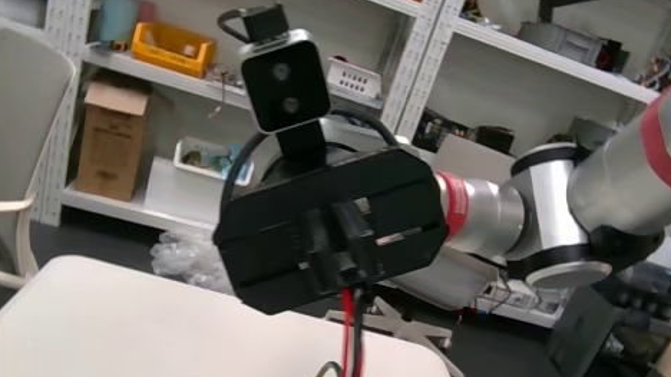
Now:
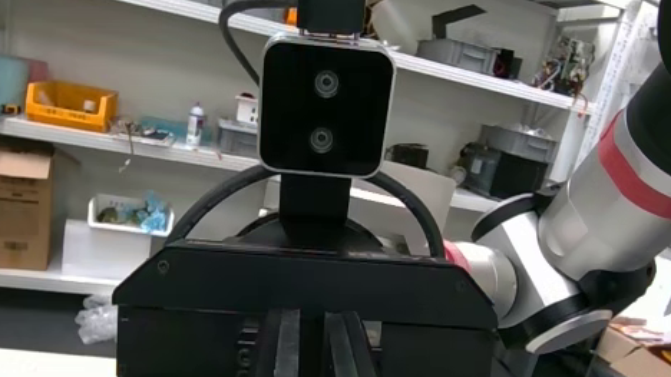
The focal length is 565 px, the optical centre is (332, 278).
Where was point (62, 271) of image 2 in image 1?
[144, 204]
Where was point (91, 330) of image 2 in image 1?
[162, 263]
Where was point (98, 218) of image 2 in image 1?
[183, 159]
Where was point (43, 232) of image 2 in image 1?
[132, 166]
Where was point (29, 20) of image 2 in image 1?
out of view
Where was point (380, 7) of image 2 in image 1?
out of view
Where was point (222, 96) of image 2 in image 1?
hidden
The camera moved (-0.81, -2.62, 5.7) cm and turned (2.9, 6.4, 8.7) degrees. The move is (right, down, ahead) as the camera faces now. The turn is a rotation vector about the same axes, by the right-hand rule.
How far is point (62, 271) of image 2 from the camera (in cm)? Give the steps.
In image 1: (144, 204)
Lens distortion: small
Without the rotation = (144, 204) rotated by (-2.9, -6.4, -8.7) degrees = (65, 265)
Shift in y = 265 − 271 = -6 px, too small to triangulate
Depth ≈ 259.1 cm
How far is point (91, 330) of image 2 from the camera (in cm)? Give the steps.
In image 1: (162, 263)
Lens distortion: small
Without the rotation = (162, 263) rotated by (-2.9, -6.4, -8.7) degrees = (92, 323)
Shift in y = 323 − 330 = -7 px, too small to triangulate
Depth ≈ 249.3 cm
